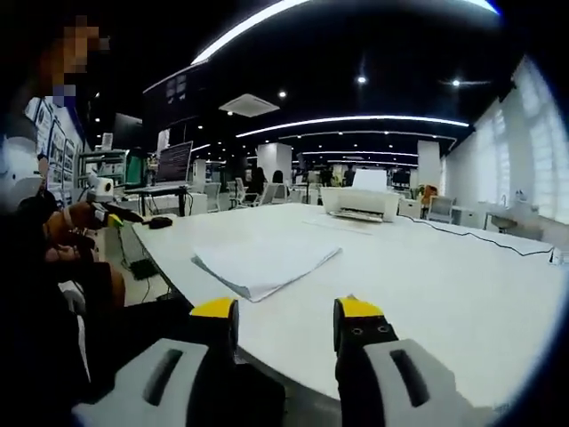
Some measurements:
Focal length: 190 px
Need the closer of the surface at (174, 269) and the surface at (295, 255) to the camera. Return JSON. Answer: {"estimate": "surface at (174, 269)"}
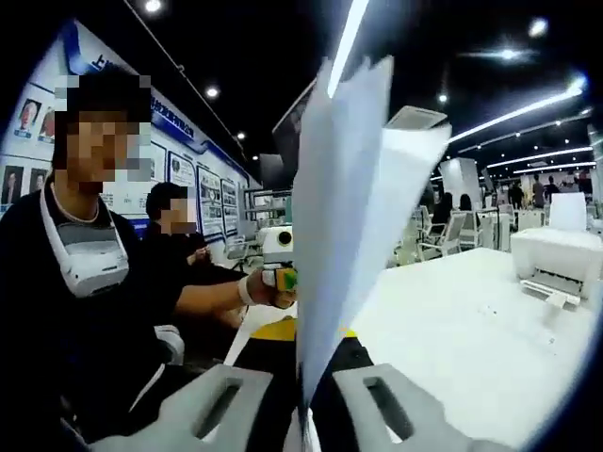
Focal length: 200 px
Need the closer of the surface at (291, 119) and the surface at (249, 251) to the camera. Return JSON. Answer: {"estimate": "surface at (291, 119)"}
